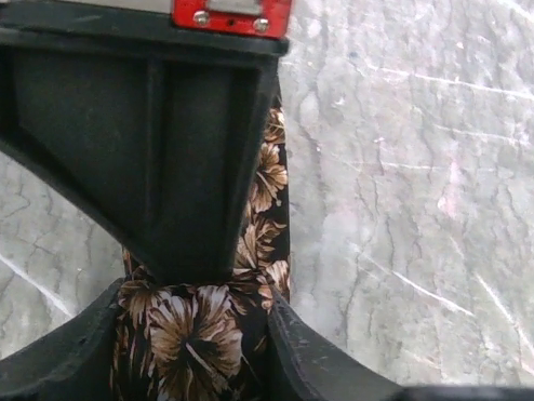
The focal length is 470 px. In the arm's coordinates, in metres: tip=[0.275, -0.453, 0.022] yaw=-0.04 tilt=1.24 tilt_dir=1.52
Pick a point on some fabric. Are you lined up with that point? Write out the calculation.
Fabric: pixel (187, 378)
Where the gripper would land if lowered straight down: (200, 293)
Offset right in the image ≈ -0.003 m
Offset up in the image ≈ -0.028 m
Image right, in the arm's axes = (cos(yaw), sin(yaw)) = (cos(-0.04), sin(-0.04)) = (0.999, -0.040)
Image up, in the arm's axes = (-sin(yaw), cos(yaw)) = (0.040, 0.999)
Move = offset right × image right + offset up × image up = -0.003 × (0.999, -0.040) + (-0.028) × (0.040, 0.999) = (-0.004, -0.028) m
Goal = tip + move = (0.275, -0.453) + (-0.004, -0.028) = (0.271, -0.481) m
Length of the move = √((-0.004)² + (-0.028)²) = 0.028 m
Lined up (within 0.02 m)? 0.028 ≥ 0.02, so no
